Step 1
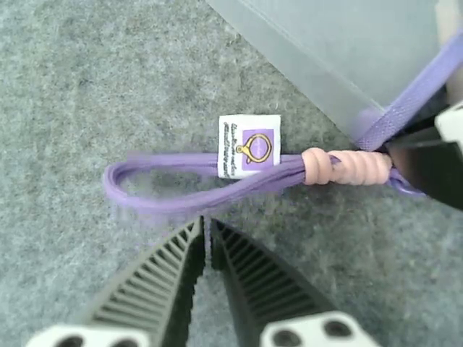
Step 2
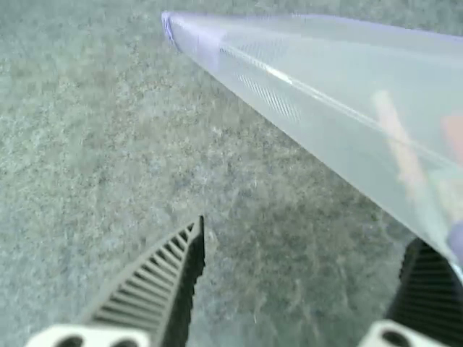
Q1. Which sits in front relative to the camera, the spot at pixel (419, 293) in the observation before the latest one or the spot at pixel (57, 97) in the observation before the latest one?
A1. the spot at pixel (419, 293) in the observation before the latest one

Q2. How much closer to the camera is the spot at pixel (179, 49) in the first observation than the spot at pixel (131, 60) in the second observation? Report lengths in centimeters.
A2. 9.0 cm

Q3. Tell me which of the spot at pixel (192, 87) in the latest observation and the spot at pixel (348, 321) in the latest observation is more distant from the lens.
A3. the spot at pixel (192, 87) in the latest observation

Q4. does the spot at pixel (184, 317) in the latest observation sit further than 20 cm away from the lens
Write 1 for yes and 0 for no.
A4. 0

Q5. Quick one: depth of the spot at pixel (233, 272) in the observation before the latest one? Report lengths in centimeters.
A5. ~9.9 cm

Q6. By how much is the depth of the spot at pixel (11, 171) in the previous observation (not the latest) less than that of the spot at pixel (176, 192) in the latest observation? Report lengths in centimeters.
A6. 4.9 cm

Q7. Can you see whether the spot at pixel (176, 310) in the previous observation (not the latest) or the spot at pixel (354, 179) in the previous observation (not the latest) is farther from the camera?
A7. the spot at pixel (354, 179) in the previous observation (not the latest)

